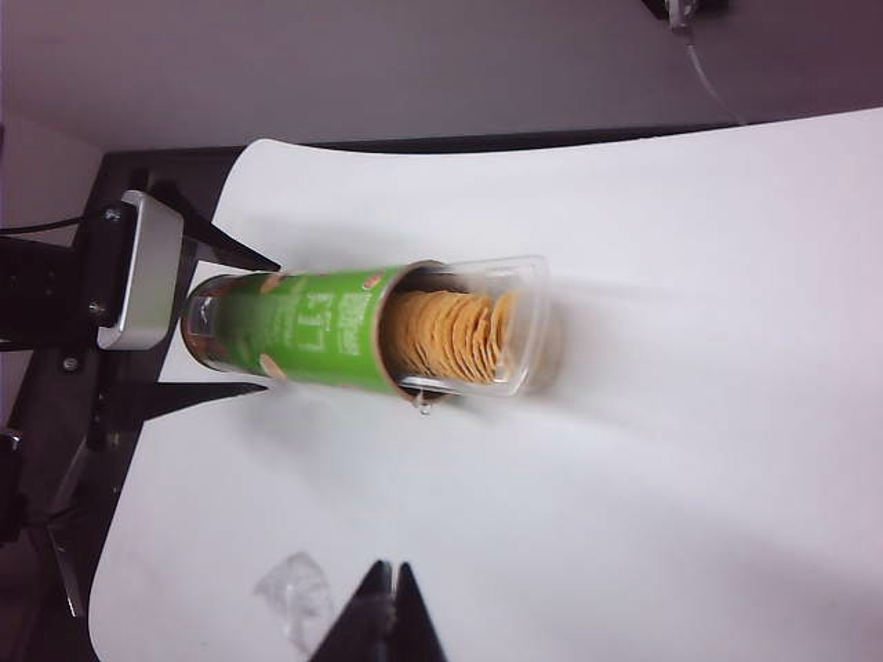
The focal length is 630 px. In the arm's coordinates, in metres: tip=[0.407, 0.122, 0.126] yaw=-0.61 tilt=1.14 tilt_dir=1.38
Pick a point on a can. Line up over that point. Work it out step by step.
Can: pixel (298, 331)
Where the gripper would land: (767, 604)
Error right in the image ≈ -0.186 m
Error up in the image ≈ 0.126 m
Image right, in the arm's axes = (cos(yaw), sin(yaw)) = (cos(-0.61), sin(-0.61)) = (0.820, -0.573)
Image up, in the arm's axes = (-sin(yaw), cos(yaw)) = (0.573, 0.820)
Move = error right · image right + error up · image up = -0.186 · (0.820, -0.573) + 0.126 · (0.573, 0.820) = (-0.080, 0.210) m
Target = tip + move = (0.407, 0.122) + (-0.080, 0.210) = (0.327, 0.332) m
Distance to move = √((-0.080)² + 0.210²) = 0.225 m
Already lined up (within 0.02 m)? 0.225 ≥ 0.02, so no
